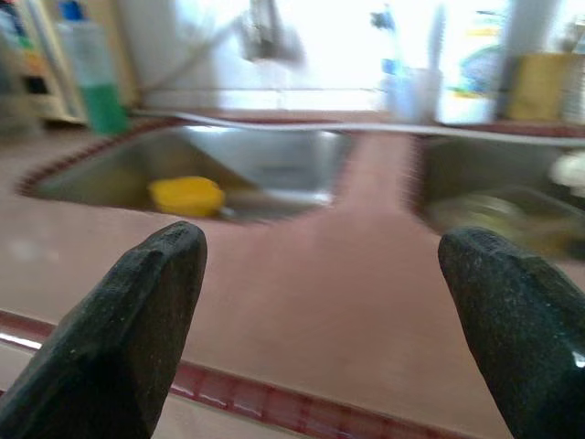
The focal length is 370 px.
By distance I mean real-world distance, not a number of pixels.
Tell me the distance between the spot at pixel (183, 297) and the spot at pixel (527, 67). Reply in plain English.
The segment joining the spot at pixel (183, 297) and the spot at pixel (527, 67) has a length of 24.4 inches.
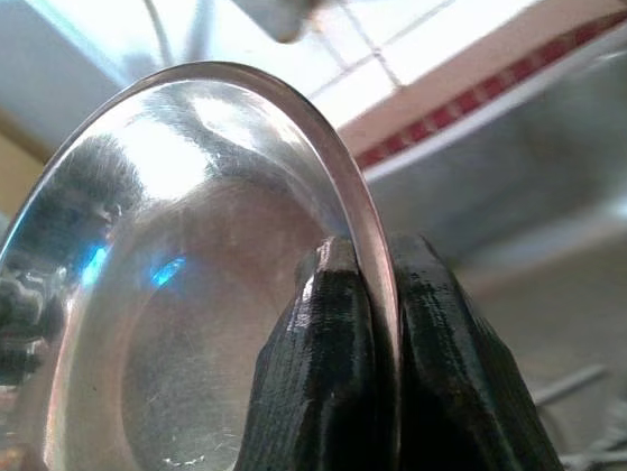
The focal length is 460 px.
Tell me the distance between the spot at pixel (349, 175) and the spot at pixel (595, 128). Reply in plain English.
The segment joining the spot at pixel (349, 175) and the spot at pixel (595, 128) has a length of 10.2 inches.
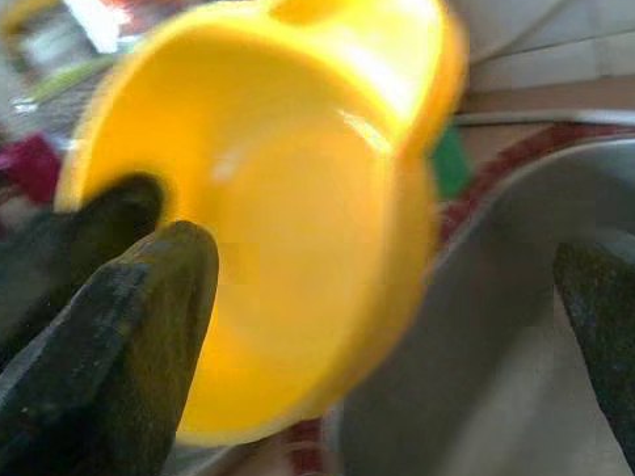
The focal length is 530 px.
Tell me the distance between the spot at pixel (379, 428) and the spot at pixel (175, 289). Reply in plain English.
The segment joining the spot at pixel (379, 428) and the spot at pixel (175, 289) has a length of 10.7 inches.
